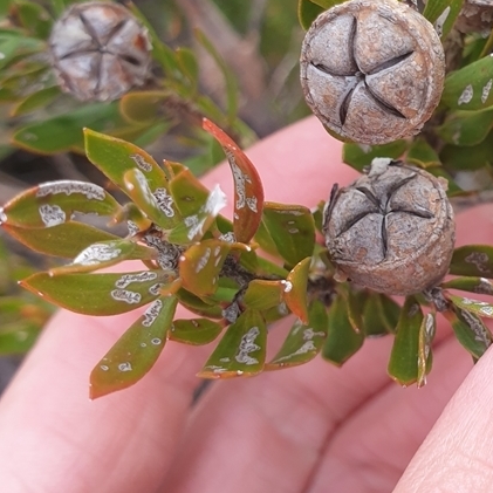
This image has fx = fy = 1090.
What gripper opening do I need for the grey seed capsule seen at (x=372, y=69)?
~1.4 centimeters
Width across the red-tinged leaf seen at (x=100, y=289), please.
~0.4 centimeters
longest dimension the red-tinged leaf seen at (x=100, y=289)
~1.4 centimeters
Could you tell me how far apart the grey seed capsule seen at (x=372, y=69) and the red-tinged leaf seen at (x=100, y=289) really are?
~3.4 centimeters
